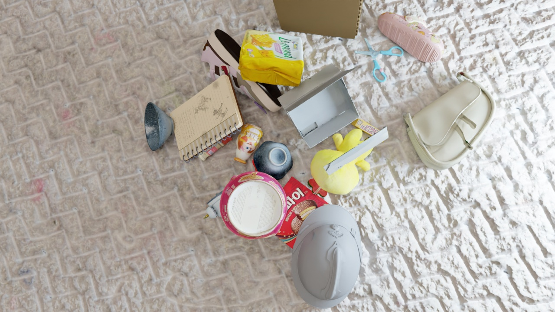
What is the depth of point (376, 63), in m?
1.085
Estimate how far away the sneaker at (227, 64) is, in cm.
110.7
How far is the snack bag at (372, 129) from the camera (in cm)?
107.0
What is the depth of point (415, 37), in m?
1.012
